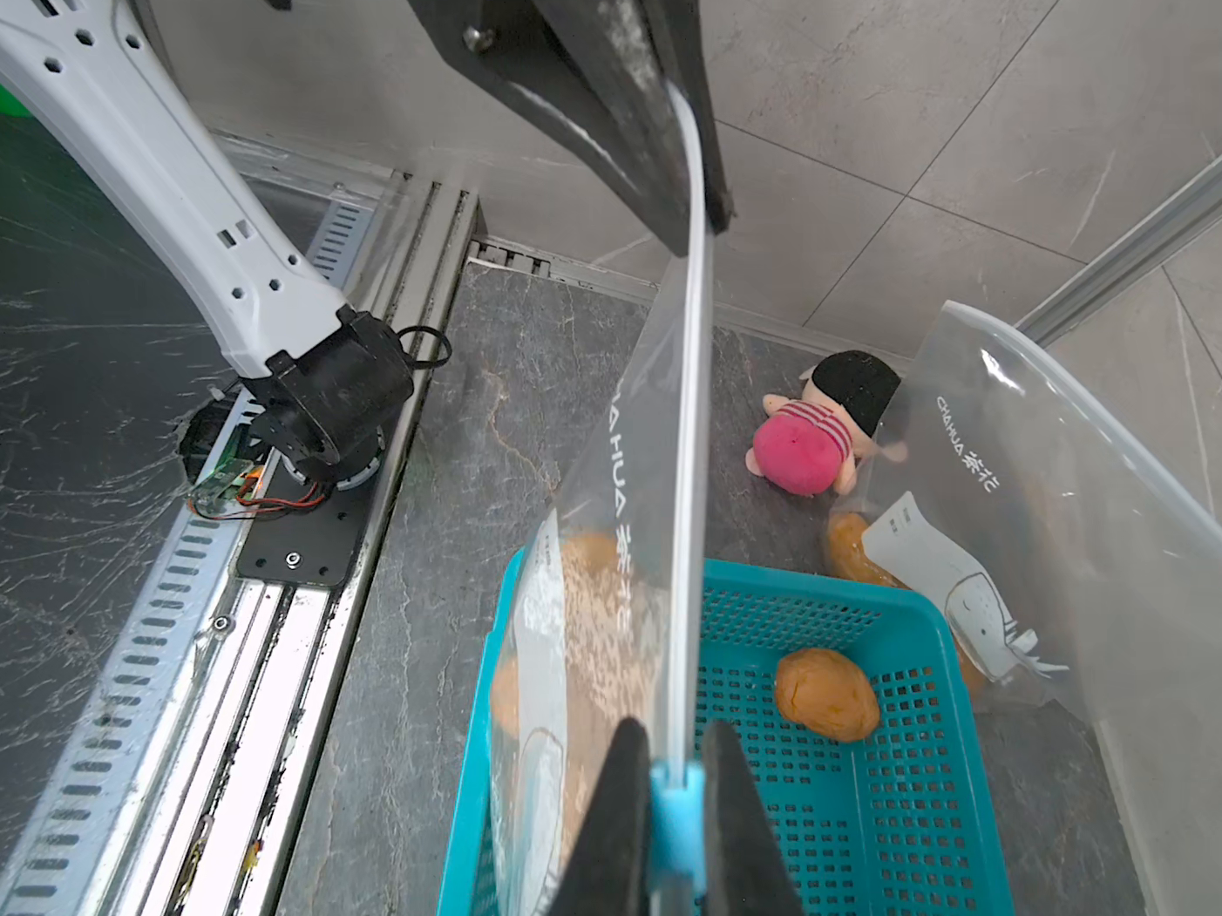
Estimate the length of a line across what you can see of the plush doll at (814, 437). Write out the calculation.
Actual span: about 15.9 cm
Edges: (795, 494), (845, 351)
Apparent span = sqrt((845 - 795)^2 + (494 - 351)^2) = 151 px
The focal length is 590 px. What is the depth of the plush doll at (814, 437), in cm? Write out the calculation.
Distance from the camera = focal length * actual span / apparent span = 590 * 15.9 / 151 = 62.1 cm
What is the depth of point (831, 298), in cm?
76.4
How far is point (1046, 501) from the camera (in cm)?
36.7
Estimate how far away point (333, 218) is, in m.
0.57
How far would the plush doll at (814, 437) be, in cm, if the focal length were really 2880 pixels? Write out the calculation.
Distance from the camera = focal length * actual span / apparent span = 2880 * 15.9 / 151 = 303.3 cm
